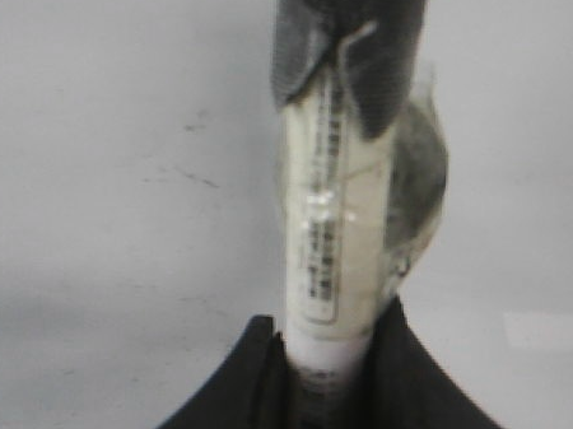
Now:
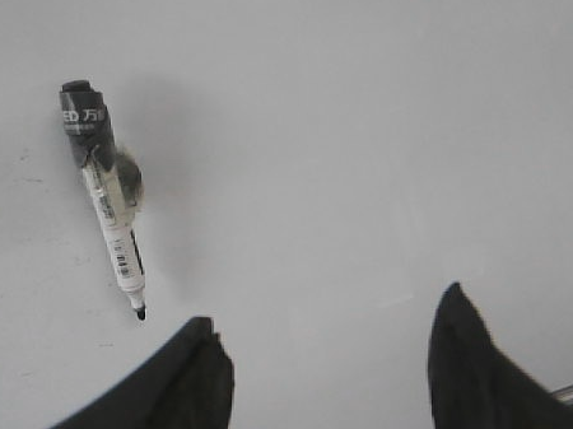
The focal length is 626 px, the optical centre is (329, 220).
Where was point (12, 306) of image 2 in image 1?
[88, 396]
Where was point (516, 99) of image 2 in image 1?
out of view
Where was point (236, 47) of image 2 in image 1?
out of view
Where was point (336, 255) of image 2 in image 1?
out of view
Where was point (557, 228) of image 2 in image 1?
out of view
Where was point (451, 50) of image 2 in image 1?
out of view
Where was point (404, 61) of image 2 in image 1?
out of view
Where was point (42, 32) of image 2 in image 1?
out of view
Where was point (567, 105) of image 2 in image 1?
out of view
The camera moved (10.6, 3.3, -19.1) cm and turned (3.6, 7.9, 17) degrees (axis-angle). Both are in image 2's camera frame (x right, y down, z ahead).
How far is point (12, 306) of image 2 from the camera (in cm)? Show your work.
Match in image 1: (88, 396)
Lens distortion: small
Without the rotation = (88, 396) rotated by (-3.6, -7.9, -17) degrees = (52, 533)
Shift in y = 533 - 306 = 227 px
Pixels from centre = 533 - 220 = 313 px
Depth = (focal length * move down - pixels from centre * move ahead) / shift = (626 * 3.3 - 313 * (-19.1)) / 227 = (2065.8 - (-5978.3)) / 227 = 8044.1 / 227 = 35.4 cm
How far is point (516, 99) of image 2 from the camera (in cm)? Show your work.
Match in image 1: out of view, so can't triangulate
Estimated depth: about 38.7 cm
